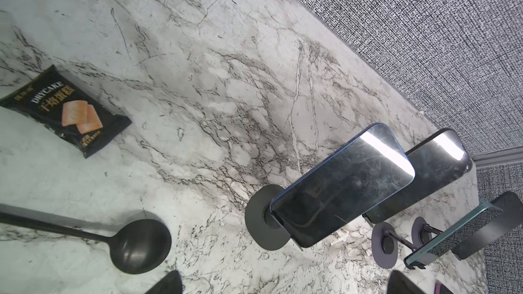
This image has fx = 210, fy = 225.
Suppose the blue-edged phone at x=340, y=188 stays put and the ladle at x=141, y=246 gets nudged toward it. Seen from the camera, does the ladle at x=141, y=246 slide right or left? right
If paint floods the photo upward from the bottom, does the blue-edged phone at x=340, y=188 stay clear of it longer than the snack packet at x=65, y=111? no
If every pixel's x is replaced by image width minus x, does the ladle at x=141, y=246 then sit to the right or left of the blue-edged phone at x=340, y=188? right
